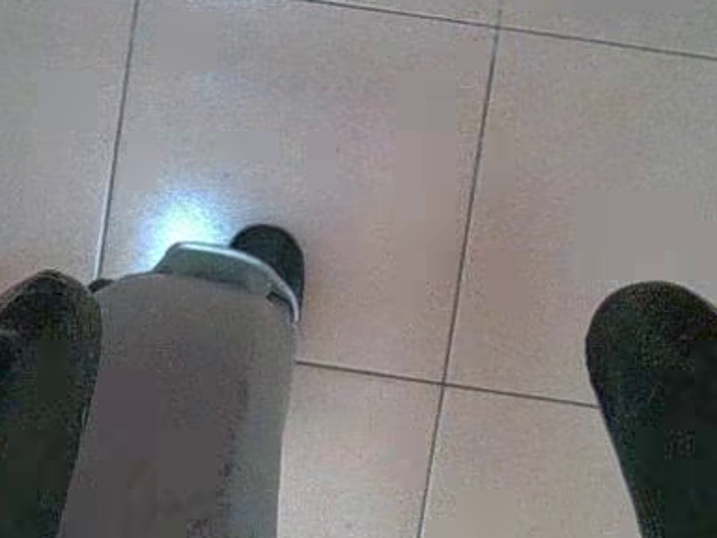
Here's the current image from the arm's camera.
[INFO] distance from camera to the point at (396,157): 61.5 cm
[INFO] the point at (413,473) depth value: 63.5 cm
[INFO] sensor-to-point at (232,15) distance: 59.1 cm
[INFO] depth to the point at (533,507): 64.6 cm
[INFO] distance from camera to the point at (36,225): 58.6 cm
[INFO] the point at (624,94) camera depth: 62.8 cm
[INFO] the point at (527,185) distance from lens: 62.4 cm
